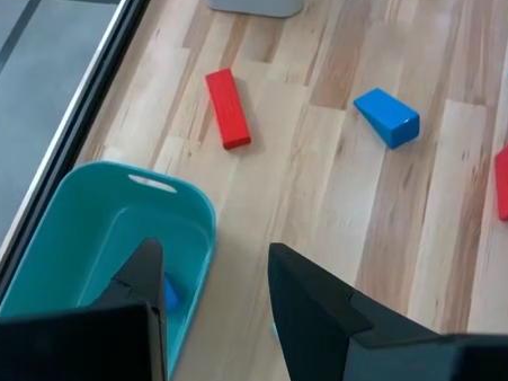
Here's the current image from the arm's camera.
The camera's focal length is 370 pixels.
**Question:** So how far away from us is the red bar seen at (221, 80) in this picture?
**Answer:** Its depth is about 0.399 metres.

**Question:** What size is the blue block seen at (393, 117) along its longest edge?
**Answer:** Approximately 0.063 metres.

